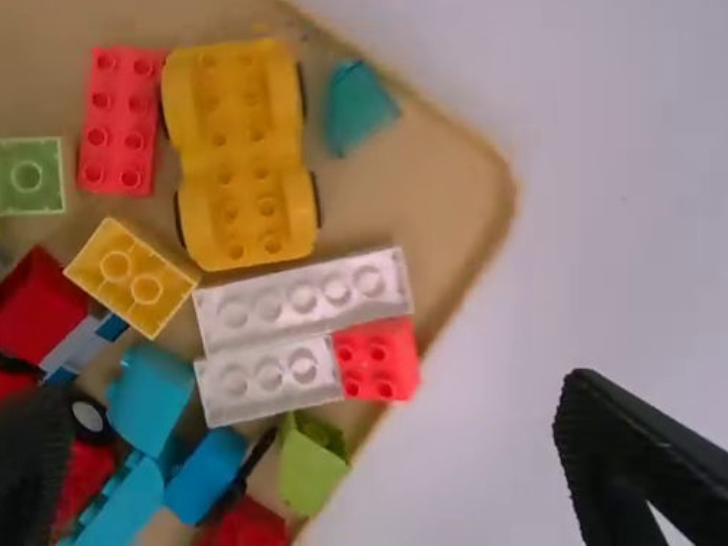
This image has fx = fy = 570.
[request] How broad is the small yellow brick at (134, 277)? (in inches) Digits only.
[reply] 2.0
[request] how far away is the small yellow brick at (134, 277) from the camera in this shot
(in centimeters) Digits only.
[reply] 25.3
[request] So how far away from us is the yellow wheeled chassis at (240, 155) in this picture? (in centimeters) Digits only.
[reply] 25.4
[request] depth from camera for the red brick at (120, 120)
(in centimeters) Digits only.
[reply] 26.0
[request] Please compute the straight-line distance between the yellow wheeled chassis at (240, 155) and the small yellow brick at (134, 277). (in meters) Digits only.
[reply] 0.072
